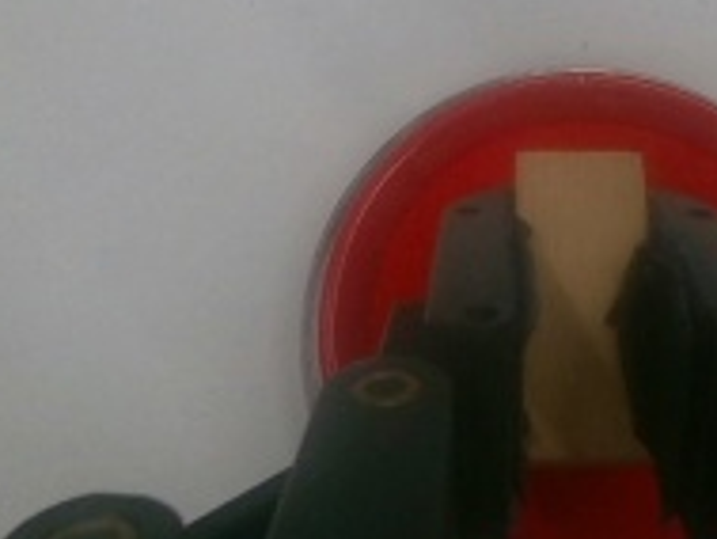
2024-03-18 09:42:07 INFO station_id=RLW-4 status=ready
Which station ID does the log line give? The log line gives the station ID as RLW-4.
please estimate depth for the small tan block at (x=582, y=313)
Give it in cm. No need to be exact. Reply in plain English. Approximately 9 centimetres.
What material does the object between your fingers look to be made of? Wood, by the look of it
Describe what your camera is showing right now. A dark gripper has a tan rectangular block between its fingers, above a round red dish or plate on a pale, plain surface.
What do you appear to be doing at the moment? I seem to be picking up or placing a block at a round red dish.
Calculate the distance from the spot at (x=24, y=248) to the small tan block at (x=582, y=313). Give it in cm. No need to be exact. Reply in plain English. ~9 centimetres
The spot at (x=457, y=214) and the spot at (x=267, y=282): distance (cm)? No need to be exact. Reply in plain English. 4 centimetres or so.
